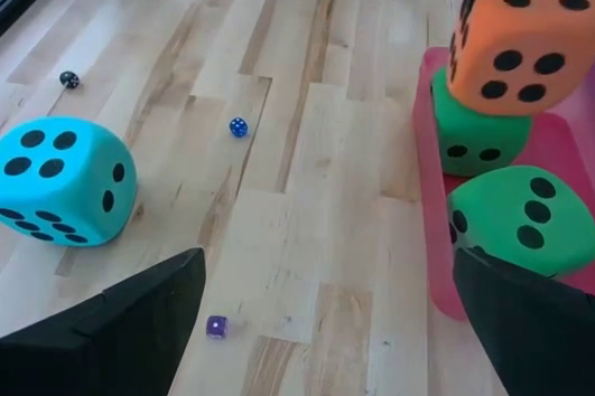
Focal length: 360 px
Turning the image 90 degrees counterclockwise, in which half would the pink tray at [591, 144] land, top or bottom?
Top

If this photo were cut into a left photo and a right photo, which one, right or left, would the green die at [521, 216] mostly be missing from?
Left

